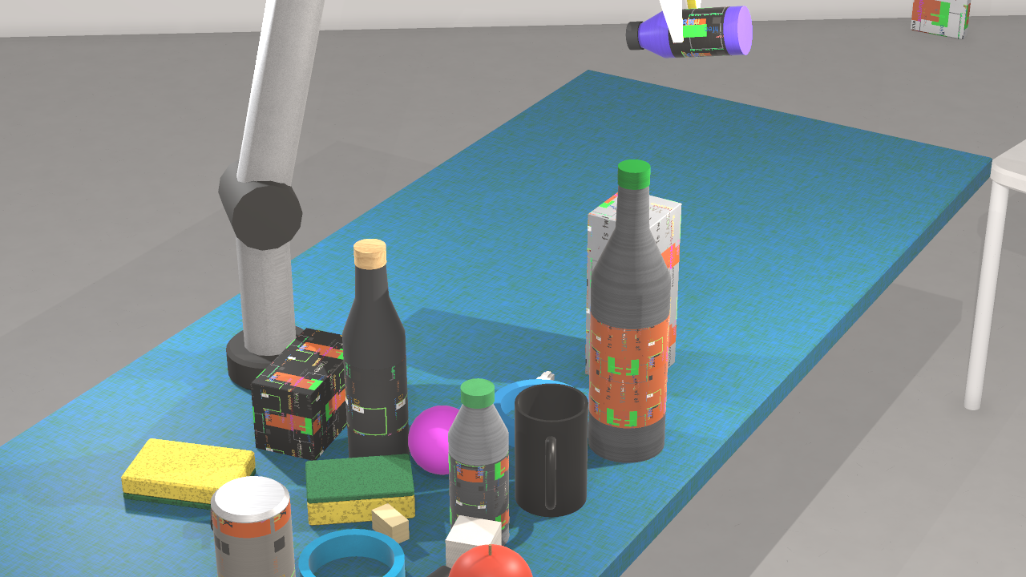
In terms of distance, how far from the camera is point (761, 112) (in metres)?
2.605

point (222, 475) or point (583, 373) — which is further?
point (583, 373)

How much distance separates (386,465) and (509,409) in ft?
0.616

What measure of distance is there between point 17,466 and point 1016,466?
72.02 inches

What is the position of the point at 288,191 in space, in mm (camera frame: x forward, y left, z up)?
(1857, 222, 96)

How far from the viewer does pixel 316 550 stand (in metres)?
1.672

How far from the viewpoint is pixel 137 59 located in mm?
4742

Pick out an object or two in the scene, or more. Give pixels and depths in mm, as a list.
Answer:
- bottle (374, 361): 1761 mm

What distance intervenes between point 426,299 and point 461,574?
1.965 ft

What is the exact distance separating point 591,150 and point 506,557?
1.003 m

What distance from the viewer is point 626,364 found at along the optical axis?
5.837 feet

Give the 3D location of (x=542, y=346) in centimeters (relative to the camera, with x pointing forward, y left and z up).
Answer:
(203.3, -3.2, -6.3)

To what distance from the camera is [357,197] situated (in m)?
4.020

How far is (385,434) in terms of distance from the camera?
180.2 cm

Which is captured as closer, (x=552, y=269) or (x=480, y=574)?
(x=480, y=574)

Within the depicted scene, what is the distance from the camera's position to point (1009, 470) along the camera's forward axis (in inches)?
121.47

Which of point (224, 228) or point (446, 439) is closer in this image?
point (446, 439)

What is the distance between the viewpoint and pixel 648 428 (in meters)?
1.819
